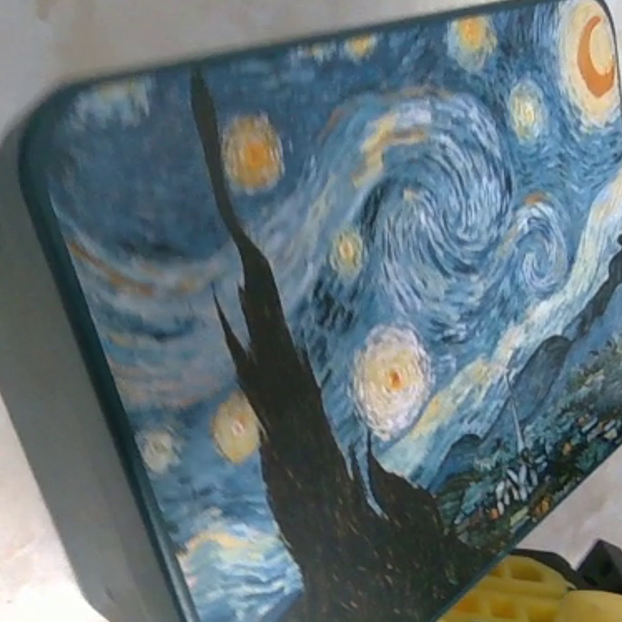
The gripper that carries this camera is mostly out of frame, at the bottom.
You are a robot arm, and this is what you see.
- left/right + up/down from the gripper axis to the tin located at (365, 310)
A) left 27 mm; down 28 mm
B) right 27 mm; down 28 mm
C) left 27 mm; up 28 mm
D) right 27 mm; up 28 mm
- D
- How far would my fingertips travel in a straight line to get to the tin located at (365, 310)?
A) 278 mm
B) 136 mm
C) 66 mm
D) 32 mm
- C
